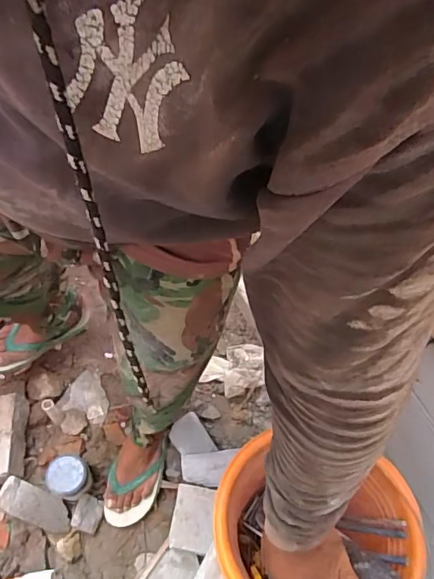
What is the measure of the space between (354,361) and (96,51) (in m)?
0.21

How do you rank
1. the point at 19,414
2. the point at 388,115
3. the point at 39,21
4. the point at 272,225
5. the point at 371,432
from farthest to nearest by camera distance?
1. the point at 19,414
2. the point at 371,432
3. the point at 272,225
4. the point at 39,21
5. the point at 388,115

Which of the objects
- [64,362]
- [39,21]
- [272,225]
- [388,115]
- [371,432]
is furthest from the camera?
[64,362]

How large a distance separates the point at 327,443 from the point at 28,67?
299 millimetres

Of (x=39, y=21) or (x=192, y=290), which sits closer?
(x=39, y=21)

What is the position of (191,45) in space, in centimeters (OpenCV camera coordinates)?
(-0.9, -8.8, 18.2)

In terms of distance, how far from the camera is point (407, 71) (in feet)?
0.50

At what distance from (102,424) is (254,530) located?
0.68 m

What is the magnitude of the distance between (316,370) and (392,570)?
1.359ft

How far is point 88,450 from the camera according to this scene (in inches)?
47.52

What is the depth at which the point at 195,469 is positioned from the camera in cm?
114.6

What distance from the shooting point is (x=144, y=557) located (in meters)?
1.11

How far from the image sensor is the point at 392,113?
0.16m

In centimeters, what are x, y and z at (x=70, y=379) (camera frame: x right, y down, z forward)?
(-40.2, 24.9, 132.2)

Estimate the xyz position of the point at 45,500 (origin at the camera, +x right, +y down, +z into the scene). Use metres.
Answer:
(-0.406, 0.503, 1.133)

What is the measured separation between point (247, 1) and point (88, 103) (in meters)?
0.09

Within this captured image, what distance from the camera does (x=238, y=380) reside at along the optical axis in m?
1.28

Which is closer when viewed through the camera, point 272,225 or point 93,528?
point 272,225

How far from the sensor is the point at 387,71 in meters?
0.15

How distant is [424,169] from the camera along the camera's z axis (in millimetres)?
189

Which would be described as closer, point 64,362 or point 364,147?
point 364,147

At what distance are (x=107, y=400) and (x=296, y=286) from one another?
3.629ft

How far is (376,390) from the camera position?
0.31 metres
